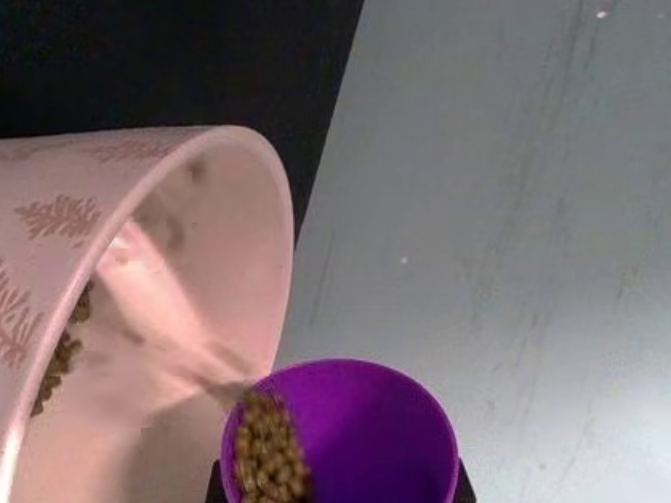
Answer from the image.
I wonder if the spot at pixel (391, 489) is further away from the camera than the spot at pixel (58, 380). no
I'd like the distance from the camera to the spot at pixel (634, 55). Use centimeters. around 70.3 cm
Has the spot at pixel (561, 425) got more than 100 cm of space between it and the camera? no
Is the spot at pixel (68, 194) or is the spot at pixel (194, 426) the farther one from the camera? the spot at pixel (194, 426)
